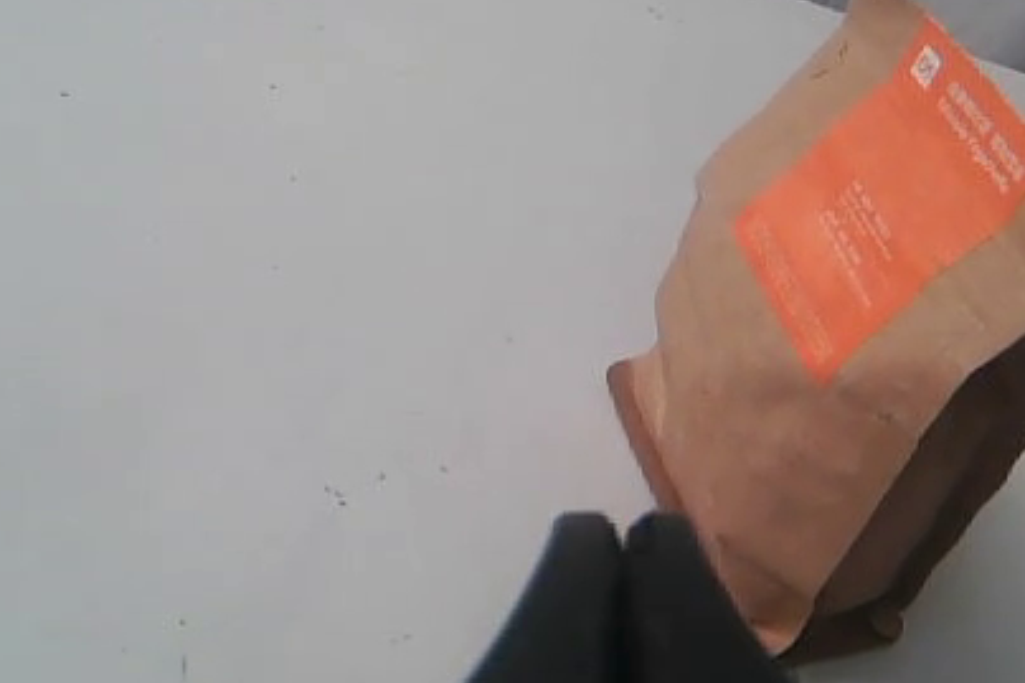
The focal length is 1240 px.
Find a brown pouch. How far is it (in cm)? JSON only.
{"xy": [863, 331], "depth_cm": 33.0}
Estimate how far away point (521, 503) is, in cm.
39.9
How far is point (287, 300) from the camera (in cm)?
43.5
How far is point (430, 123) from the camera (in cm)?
54.5
